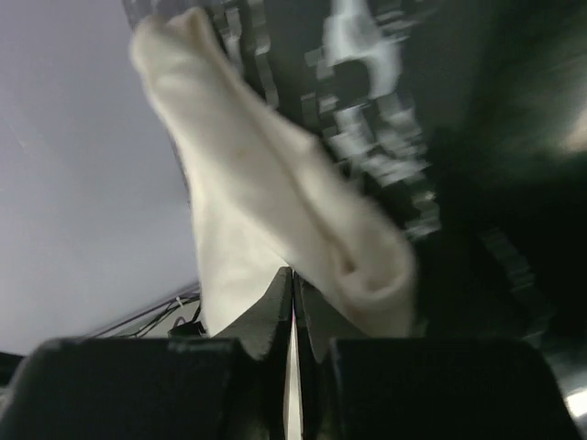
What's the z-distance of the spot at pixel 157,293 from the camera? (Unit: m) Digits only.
0.919

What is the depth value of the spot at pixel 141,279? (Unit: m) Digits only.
0.857

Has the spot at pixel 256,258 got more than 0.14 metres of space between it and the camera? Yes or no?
Yes.

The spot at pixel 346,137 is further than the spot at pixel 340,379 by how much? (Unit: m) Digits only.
0.086

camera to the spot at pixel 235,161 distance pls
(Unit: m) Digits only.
0.157

